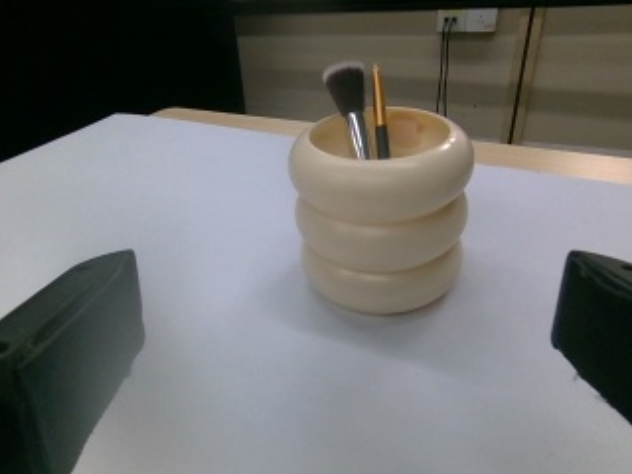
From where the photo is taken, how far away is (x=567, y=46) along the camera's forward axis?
4.072ft

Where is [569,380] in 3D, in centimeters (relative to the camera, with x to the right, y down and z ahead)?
(12.4, 7.0, 21.1)

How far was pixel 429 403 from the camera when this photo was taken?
0.679ft

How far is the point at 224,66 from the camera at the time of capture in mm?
1345

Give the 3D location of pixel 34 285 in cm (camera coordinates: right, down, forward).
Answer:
(-20.8, 3.6, 31.1)

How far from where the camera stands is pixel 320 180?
0.219m

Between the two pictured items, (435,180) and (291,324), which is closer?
(435,180)

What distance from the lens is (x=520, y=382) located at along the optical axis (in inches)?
8.35

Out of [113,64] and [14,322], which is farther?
[113,64]

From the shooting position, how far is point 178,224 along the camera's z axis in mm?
366

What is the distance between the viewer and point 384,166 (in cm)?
20.5

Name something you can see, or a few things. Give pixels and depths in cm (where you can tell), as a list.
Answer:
- cream ribbed holder (382, 228): 22.0 cm
- thin orange stick (378, 109)
- makeup brush (346, 97): 25.7 cm

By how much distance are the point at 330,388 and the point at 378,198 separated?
3.89 inches

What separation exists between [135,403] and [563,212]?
322 millimetres

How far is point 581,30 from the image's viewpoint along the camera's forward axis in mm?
1208

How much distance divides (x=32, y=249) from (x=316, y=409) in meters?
0.287

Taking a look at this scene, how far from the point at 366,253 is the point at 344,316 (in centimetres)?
5.1

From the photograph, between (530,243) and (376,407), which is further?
(530,243)
